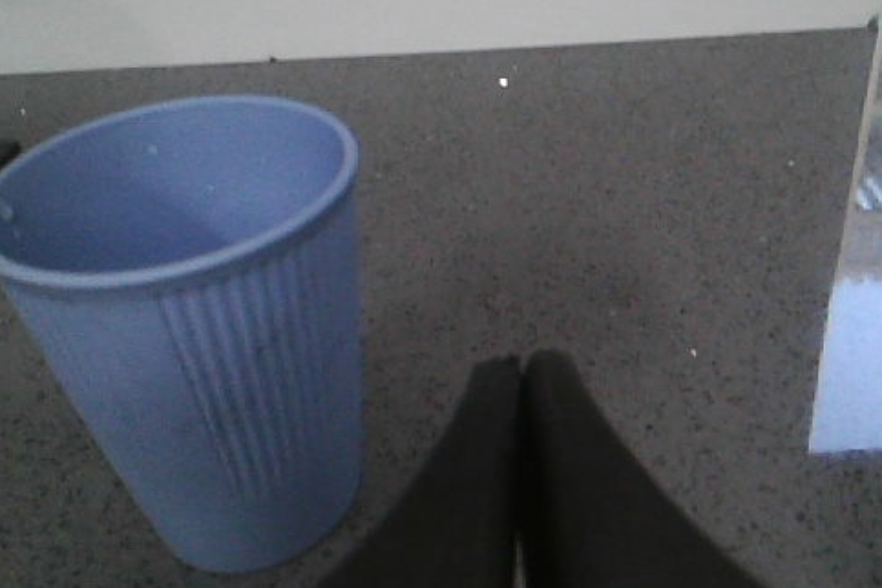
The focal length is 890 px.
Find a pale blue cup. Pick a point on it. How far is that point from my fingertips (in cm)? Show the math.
Where the fingertips would meet: pixel (534, 422), depth ≈ 11.7 cm
Pale blue cup: pixel (185, 311), depth ≈ 17.5 cm
Ahead = object depth − fingertip depth = 17.5 − 11.7 = 5.8 cm
Right of the fingertips ≈ -6.8 cm
Down from the fingertips ≈ -0.6 cm
Total distance = √(ahead² + right² + down²) = √(5.8² + (-6.8)² + (-0.6)²) = 9.0 cm
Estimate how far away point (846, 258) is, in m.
0.341
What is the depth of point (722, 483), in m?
0.253
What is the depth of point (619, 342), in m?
0.306
